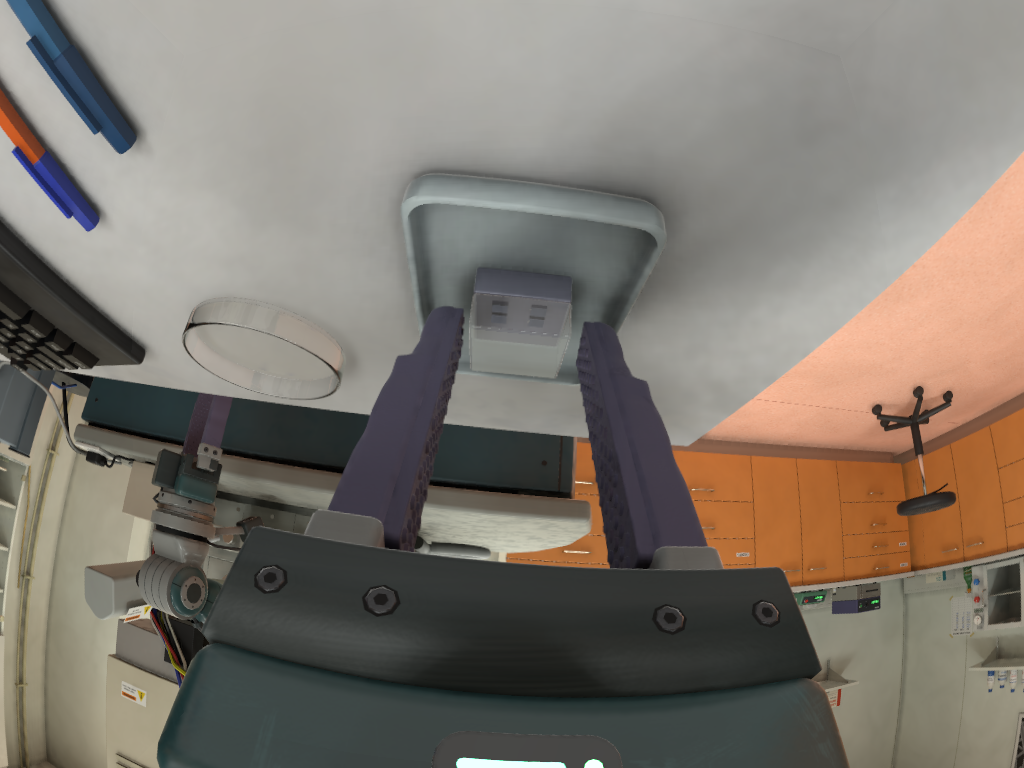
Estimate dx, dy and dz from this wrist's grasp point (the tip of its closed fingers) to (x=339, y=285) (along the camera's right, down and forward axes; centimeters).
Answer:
(-7.1, -2.2, 1.3)

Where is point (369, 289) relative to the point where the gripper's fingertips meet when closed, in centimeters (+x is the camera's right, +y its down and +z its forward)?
(-5.9, -2.0, 1.4)

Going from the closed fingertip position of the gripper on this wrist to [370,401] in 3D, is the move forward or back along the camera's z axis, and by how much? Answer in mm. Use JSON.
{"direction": "forward", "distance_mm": 129}

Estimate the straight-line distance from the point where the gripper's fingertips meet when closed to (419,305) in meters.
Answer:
0.038

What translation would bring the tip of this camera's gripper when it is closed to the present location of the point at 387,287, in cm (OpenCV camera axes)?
(-5.1, -2.0, 1.3)

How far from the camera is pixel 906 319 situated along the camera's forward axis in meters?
1.304

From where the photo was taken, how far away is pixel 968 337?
4.322 ft

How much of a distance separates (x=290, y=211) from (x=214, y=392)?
0.764 feet

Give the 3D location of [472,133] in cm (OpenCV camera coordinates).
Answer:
(-1.0, -6.4, 11.2)

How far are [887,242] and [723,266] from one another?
0.199ft

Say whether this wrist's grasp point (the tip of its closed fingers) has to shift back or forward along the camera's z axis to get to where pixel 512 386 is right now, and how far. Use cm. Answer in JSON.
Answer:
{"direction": "forward", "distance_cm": 9.0}

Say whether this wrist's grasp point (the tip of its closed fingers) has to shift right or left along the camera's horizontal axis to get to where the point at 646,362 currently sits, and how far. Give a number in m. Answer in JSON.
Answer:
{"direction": "right", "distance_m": 0.059}

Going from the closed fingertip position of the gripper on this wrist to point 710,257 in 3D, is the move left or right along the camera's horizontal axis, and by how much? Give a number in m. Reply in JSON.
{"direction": "right", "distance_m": 0.062}

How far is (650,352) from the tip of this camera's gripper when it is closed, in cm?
7.3

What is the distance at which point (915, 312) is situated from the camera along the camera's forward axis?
125.8 cm

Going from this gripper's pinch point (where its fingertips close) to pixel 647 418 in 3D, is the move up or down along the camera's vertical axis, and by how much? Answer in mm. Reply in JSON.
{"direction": "down", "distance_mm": 25}

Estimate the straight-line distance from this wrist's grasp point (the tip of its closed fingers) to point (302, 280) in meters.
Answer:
0.091

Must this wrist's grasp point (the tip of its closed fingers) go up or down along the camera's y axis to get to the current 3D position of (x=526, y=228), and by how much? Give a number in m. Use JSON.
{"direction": "up", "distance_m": 0.030}

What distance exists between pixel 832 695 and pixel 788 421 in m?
2.053

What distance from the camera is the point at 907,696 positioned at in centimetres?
238.9
